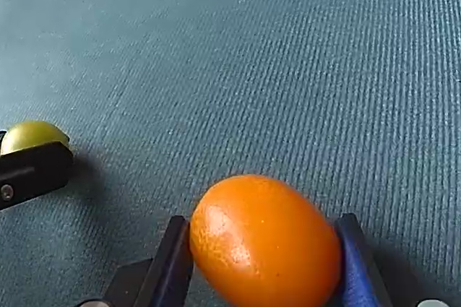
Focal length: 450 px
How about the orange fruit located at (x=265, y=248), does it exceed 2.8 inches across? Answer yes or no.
no
